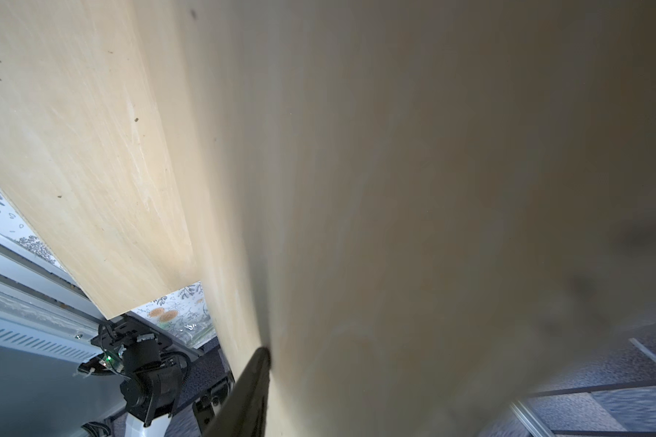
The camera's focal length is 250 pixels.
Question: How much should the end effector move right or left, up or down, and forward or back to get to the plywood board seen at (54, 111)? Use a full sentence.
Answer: My fingers reach the plywood board seen at (54, 111) once I move 22.4 cm to the left, 6.6 cm up and 17.3 cm forward.

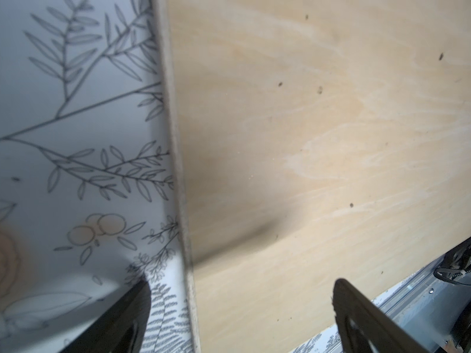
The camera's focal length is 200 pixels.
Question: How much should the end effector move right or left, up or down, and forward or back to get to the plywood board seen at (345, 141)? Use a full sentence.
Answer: My fingers reach the plywood board seen at (345, 141) once I move 5.9 cm to the right, 5.4 cm up and 4.4 cm forward.

